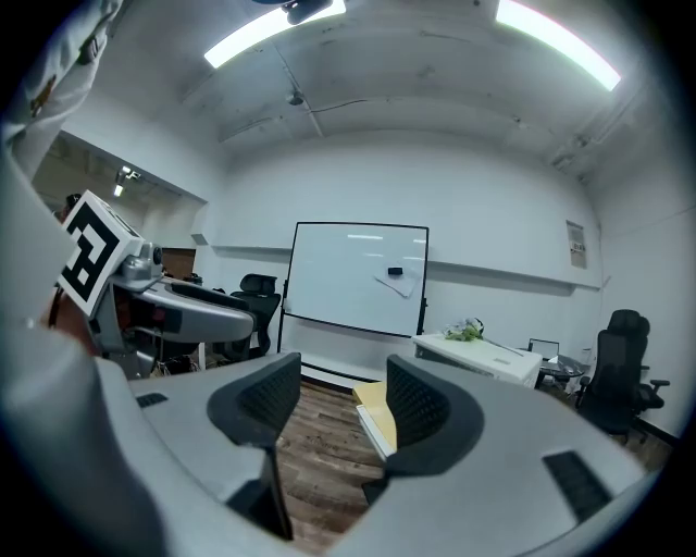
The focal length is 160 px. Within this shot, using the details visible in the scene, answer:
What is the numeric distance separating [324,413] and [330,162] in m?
2.60

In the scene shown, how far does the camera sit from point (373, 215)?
1.51m

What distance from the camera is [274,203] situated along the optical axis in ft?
5.97

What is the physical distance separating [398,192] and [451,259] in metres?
0.82

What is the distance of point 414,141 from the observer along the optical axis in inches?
58.86

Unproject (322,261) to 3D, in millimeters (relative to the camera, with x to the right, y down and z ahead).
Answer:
(-208, -118, 1416)

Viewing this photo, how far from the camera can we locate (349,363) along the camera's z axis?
1564mm

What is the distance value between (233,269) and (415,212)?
2.37 metres

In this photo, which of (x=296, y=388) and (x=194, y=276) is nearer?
(x=296, y=388)

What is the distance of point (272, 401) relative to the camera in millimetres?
65

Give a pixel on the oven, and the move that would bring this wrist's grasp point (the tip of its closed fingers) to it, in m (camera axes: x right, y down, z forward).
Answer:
(483, 354), offset (0.420, 0.185, 0.276)

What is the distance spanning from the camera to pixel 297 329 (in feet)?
5.70

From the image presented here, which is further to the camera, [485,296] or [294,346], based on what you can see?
[294,346]

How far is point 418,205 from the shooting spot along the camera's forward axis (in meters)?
1.42

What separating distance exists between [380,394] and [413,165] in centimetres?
194.8

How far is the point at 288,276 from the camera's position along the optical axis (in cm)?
148.2

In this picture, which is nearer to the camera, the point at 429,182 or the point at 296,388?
the point at 296,388

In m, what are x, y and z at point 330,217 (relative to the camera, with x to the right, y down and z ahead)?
(-0.166, -0.593, 1.620)
